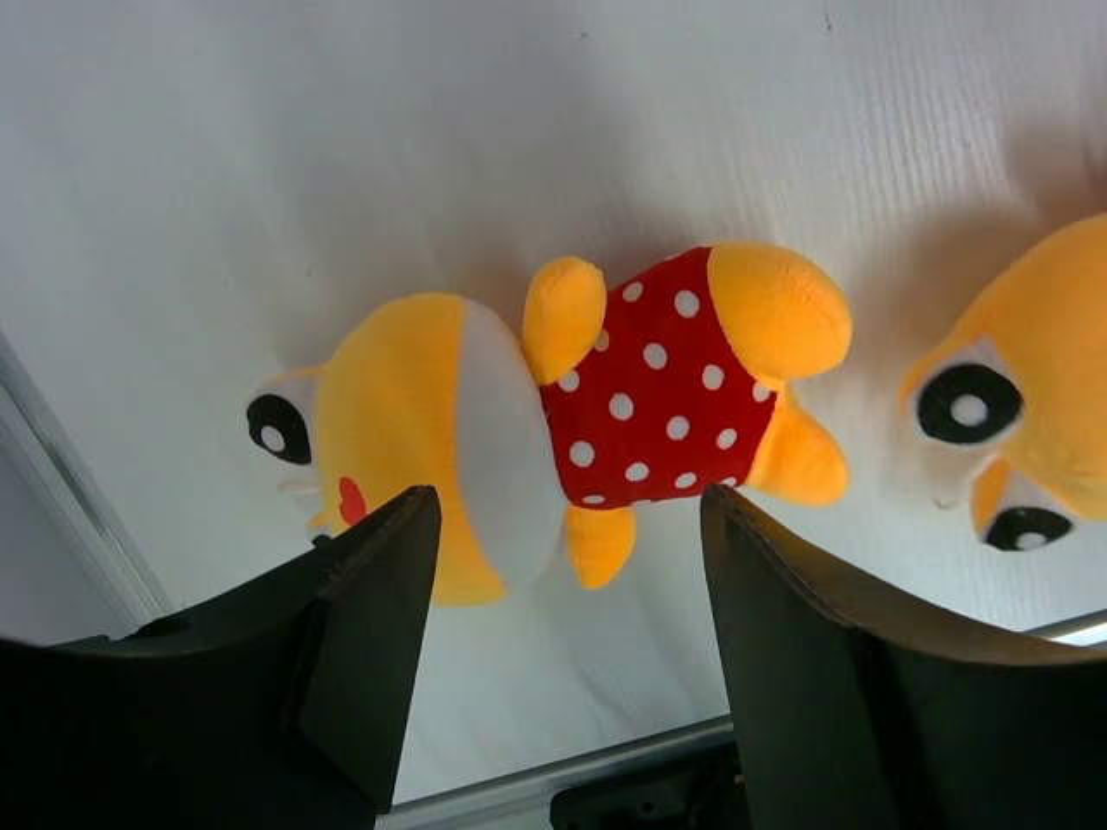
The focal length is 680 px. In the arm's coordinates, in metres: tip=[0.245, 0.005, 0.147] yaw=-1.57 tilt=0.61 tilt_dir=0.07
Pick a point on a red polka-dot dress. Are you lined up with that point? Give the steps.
Red polka-dot dress: pixel (659, 415)
Going straight down, the gripper lands at: (579, 424)
Error right in the image ≈ 0.025 m
Error up in the image ≈ 0.002 m
Image right, in the arm's axes = (cos(yaw), sin(yaw)) = (cos(-1.57), sin(-1.57)) = (0.001, -1.000)
Image up, in the arm's axes = (-sin(yaw), cos(yaw)) = (1.000, 0.001)
Move = error right × image right + error up × image up = 0.025 × (0.001, -1.000) + 0.002 × (1.000, 0.001) = (0.002, -0.025) m
Goal = tip + move = (0.245, 0.005) + (0.002, -0.025) = (0.247, -0.020) m
Distance to move = √(0.002² + (-0.025)²) = 0.025 m
Lined up (within 0.02 m)? 0.025 ≥ 0.02, so no
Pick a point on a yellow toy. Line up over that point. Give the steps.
Yellow toy: pixel (1005, 402)
Going straight down, the gripper lands at: (579, 424)
Error right in the image ≈ 0.124 m
Error up in the image ≈ 0.010 m
Image right, in the arm's axes = (cos(yaw), sin(yaw)) = (cos(-1.57), sin(-1.57)) = (0.001, -1.000)
Image up, in the arm's axes = (-sin(yaw), cos(yaw)) = (1.000, 0.001)
Move = error right × image right + error up × image up = 0.124 × (0.001, -1.000) + 0.010 × (1.000, 0.001) = (0.010, -0.124) m
Goal = tip + move = (0.245, 0.005) + (0.010, -0.124) = (0.255, -0.119) m
Distance to move = √(0.010² + (-0.124)²) = 0.124 m
Already lined up (within 0.02 m)? 0.124 ≥ 0.02, so no
